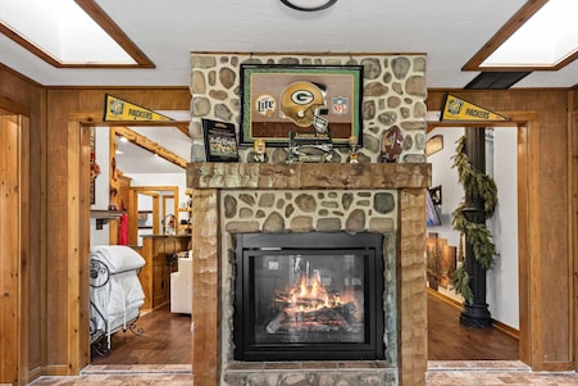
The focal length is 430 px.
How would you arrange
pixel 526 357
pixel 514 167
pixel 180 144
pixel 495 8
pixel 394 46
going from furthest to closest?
pixel 180 144, pixel 514 167, pixel 526 357, pixel 394 46, pixel 495 8

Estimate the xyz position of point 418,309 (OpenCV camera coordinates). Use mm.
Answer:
(826, 744, 2629)

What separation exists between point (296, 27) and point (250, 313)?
5.97ft

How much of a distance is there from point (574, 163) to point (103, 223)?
5.13 metres

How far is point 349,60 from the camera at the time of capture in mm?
2949

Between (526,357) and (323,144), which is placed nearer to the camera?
(323,144)

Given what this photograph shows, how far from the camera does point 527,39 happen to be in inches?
118

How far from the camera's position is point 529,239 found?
3.43 meters

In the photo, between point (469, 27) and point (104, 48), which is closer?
point (469, 27)

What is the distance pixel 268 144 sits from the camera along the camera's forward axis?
2935mm

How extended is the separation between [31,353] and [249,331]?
186cm

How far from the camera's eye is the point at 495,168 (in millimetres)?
5051

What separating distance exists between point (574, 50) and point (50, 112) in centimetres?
391

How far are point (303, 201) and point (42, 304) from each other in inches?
91.3

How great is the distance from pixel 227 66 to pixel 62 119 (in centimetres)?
160

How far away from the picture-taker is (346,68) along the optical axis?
293cm

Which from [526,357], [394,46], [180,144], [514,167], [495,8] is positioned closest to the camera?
[495,8]

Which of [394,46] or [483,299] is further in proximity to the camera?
[483,299]

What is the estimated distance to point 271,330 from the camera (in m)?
2.86

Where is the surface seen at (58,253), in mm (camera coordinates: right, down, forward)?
(-1875, 499, 3548)

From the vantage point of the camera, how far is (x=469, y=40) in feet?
8.72

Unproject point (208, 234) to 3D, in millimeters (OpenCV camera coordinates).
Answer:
(-505, 263, 2703)

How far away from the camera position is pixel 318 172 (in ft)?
8.49
